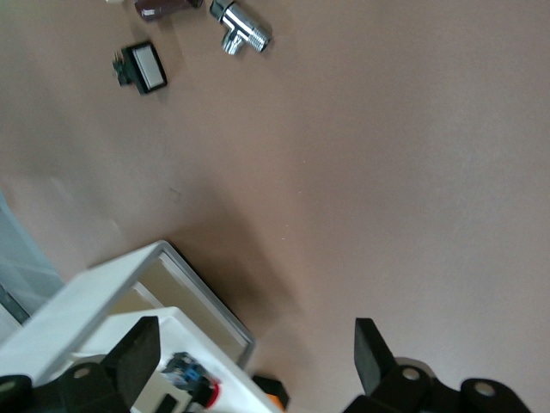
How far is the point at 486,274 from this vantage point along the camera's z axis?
366mm

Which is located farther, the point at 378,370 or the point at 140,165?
the point at 140,165

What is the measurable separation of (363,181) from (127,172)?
0.354m

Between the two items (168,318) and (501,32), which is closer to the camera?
(501,32)

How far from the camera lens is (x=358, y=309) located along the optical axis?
1.584ft

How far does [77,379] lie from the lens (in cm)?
10.0

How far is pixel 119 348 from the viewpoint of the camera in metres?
0.121

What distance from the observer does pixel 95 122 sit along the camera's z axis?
469 mm

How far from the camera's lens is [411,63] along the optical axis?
0.278 m

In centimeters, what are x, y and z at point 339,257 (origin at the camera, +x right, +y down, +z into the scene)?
(8.2, 6.2, 43.8)

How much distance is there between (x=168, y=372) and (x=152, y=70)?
364 mm

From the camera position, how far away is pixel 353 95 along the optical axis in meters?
0.311

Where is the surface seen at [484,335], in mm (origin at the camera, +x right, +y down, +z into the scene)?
(263, 160, 420)

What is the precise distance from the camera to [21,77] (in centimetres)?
47.4

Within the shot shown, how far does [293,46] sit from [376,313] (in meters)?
0.365

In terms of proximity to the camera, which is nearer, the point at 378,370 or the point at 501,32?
the point at 378,370

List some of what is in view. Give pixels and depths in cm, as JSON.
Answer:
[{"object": "drawer", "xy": [112, 288], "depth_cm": 48.7}, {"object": "button", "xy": [194, 384], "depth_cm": 42.1}, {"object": "metal fitting", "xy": [241, 27], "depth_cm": 29.7}]

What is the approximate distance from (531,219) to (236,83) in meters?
0.320
